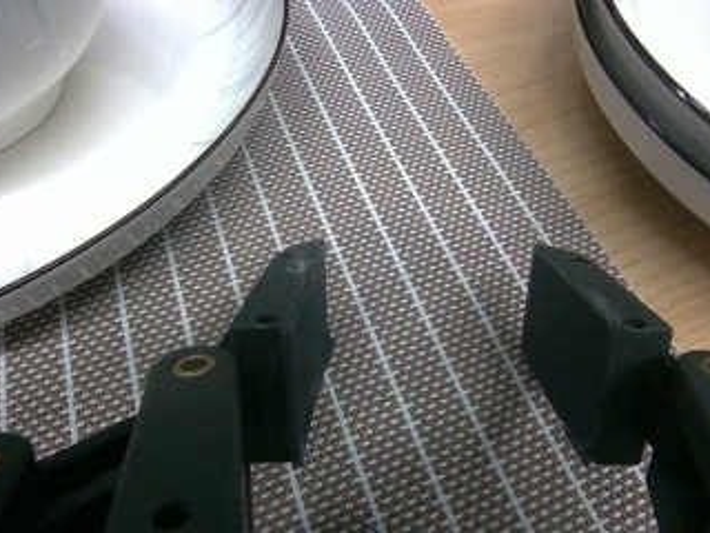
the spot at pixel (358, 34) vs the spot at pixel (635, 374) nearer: The spot at pixel (635, 374)
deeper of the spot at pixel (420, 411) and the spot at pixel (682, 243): The spot at pixel (682, 243)
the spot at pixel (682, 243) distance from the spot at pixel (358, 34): 11.9 centimeters
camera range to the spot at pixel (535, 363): 9.0 centimeters
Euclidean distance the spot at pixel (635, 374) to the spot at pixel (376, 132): 10.1 centimeters
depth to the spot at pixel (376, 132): 14.1 centimeters
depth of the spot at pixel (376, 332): 10.9 centimeters
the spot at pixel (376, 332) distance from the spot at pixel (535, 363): 3.5 centimeters
